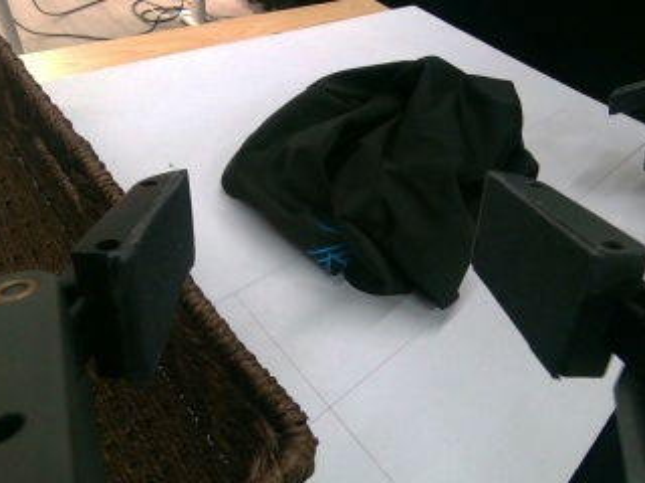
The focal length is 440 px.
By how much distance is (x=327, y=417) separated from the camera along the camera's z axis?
0.768 ft

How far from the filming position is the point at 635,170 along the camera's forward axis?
18.83 inches

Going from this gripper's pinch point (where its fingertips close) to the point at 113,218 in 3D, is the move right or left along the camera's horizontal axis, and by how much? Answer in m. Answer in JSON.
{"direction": "left", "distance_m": 0.042}

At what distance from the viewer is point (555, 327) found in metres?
0.085

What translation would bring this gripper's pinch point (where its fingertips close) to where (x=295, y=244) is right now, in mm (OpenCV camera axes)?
(-21, 7, 208)

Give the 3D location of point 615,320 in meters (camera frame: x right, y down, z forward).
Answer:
(0.052, 0.014, 0.079)

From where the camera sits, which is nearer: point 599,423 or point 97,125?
point 599,423

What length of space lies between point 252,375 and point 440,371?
180 mm

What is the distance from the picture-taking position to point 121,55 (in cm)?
47.6

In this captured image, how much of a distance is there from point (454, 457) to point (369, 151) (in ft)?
0.596

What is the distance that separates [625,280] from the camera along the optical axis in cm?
7.7

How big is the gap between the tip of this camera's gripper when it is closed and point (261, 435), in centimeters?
6.1

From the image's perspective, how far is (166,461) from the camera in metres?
0.203

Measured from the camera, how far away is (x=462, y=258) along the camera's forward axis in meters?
0.275

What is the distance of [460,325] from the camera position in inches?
11.61

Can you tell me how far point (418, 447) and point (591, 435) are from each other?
0.358ft

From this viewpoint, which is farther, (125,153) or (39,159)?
(125,153)

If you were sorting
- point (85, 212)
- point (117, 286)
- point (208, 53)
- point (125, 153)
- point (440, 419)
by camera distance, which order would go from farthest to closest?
point (208, 53) > point (125, 153) > point (440, 419) > point (85, 212) > point (117, 286)

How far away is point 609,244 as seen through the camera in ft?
0.259

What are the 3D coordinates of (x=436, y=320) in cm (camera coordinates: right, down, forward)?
(7.5, 5.3, 29.3)

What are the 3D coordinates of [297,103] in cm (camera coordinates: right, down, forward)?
(-2.0, -11.0, 34.7)

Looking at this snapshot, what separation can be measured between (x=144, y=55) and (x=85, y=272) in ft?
1.609

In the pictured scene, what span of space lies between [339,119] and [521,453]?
231 millimetres

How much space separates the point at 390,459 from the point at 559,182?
1.105 feet

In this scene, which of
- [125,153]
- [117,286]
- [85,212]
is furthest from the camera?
[125,153]

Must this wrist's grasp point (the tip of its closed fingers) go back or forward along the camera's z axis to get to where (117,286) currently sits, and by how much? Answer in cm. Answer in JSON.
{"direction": "back", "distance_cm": 3.4}

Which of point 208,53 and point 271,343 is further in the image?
point 208,53
